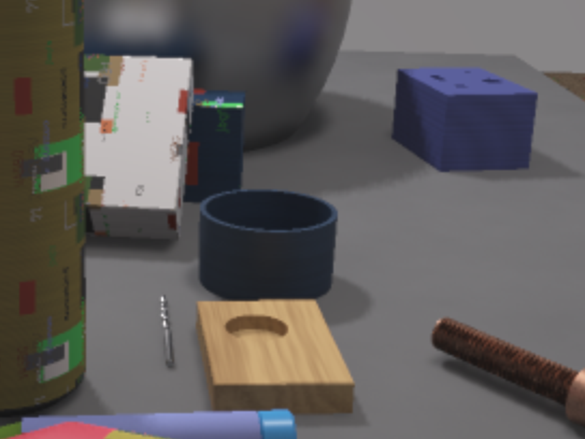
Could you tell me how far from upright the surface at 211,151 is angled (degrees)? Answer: 0°
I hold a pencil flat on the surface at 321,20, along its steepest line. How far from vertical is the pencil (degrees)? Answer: 8°
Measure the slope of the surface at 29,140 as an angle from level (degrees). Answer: 90°
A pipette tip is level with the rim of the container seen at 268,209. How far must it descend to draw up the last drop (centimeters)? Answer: 3cm
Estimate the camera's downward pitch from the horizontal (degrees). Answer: 18°
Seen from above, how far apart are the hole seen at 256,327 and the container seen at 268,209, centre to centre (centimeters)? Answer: 7cm
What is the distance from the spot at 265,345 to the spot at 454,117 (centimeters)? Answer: 28cm
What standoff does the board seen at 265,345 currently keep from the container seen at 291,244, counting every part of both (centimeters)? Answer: 2cm
